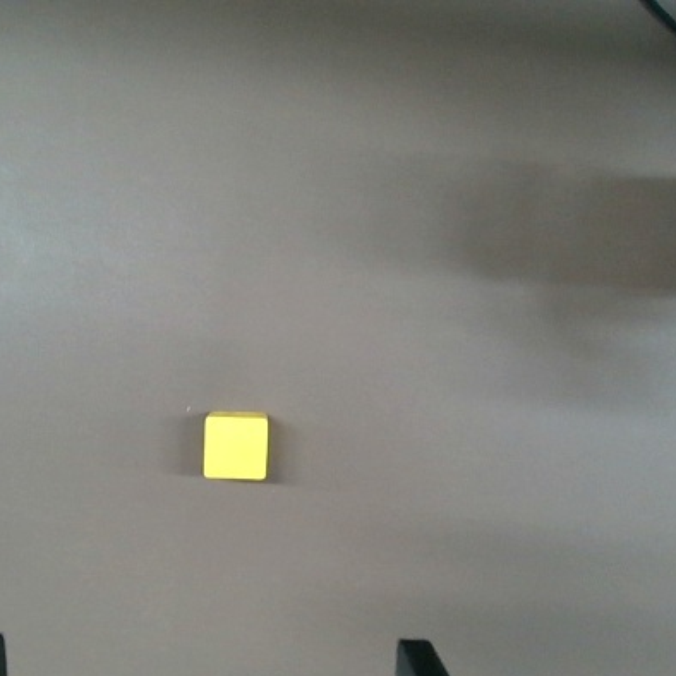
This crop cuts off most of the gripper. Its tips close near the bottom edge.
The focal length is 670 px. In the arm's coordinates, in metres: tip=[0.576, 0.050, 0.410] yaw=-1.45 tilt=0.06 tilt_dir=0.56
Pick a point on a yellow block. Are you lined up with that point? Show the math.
Yellow block: pixel (237, 436)
Where the gripper would land: (246, 462)
Gap right in the image: about -0.007 m
Gap up in the image: about 0.021 m
Image right, in the arm's axes = (cos(yaw), sin(yaw)) = (cos(-1.45), sin(-1.45)) = (0.121, -0.993)
Image up, in the arm's axes = (-sin(yaw), cos(yaw)) = (0.993, 0.121)
Move = gap right * image right + gap up * image up = -0.007 * (0.121, -0.993) + 0.021 * (0.993, 0.121) = (0.020, 0.009) m
New position = tip + move = (0.576, 0.050) + (0.020, 0.009) = (0.596, 0.059) m
Distance to move = sqrt(0.020^2 + 0.009^2) = 0.022 m
Lined up (within 0.02 m)? 0.022 >= 0.02, so no
